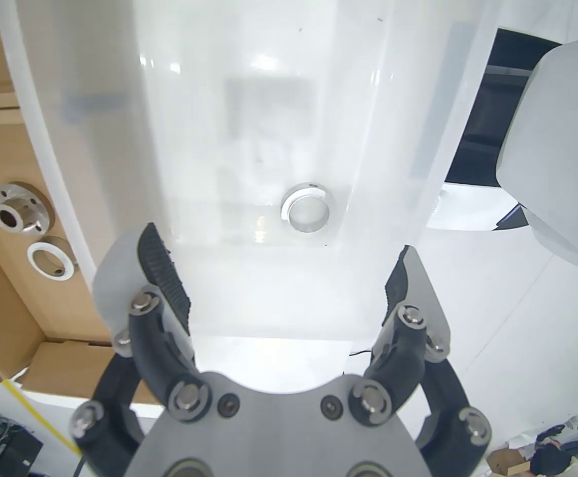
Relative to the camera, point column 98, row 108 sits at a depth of 12.9cm.
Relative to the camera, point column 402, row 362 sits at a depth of 7.1cm.
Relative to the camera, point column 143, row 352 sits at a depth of 6.7cm.
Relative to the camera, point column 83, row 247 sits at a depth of 13.0cm.
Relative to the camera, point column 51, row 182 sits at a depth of 10.8cm.
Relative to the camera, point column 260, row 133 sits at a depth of 19.1cm.
